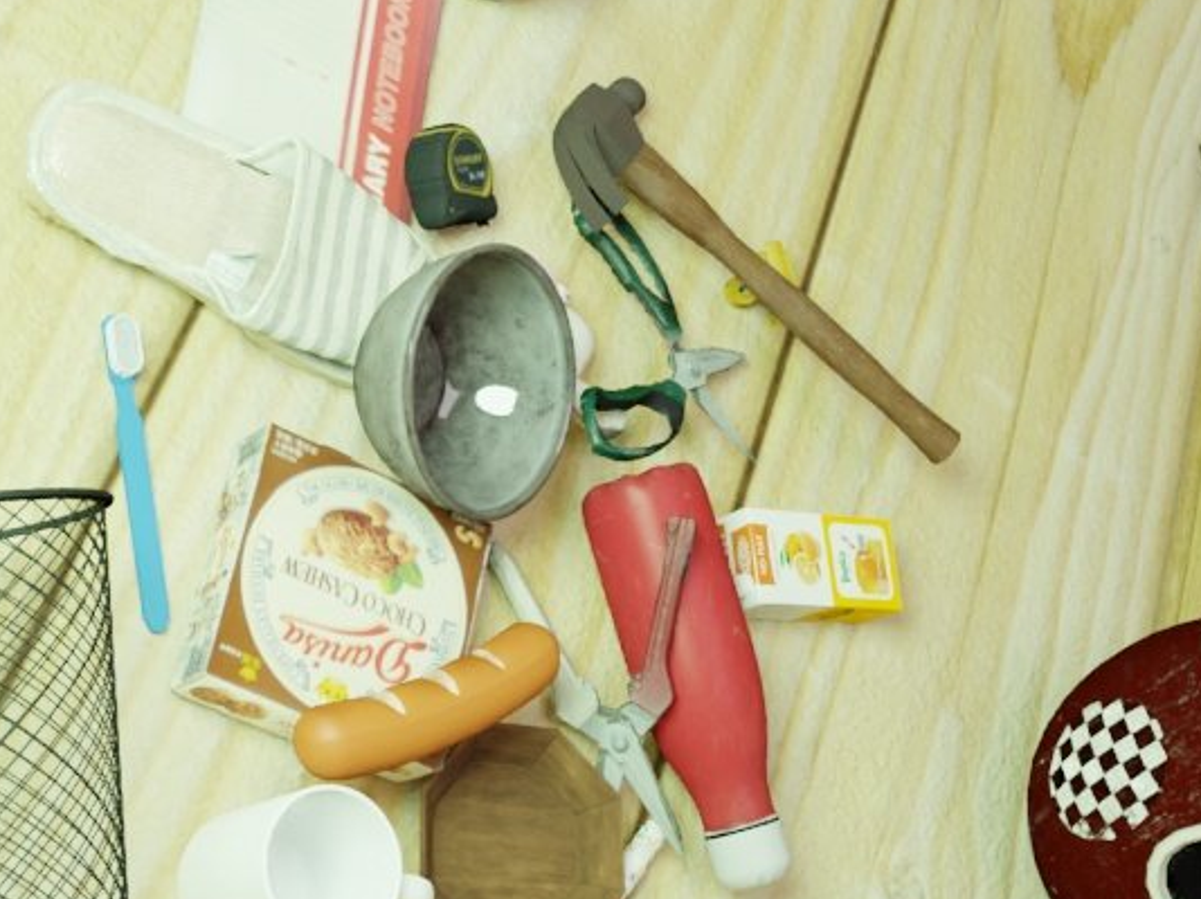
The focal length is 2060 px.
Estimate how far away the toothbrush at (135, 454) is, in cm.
104.8
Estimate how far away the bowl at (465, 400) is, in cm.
109.3
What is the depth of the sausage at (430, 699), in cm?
103.5
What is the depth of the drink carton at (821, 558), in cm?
125.6
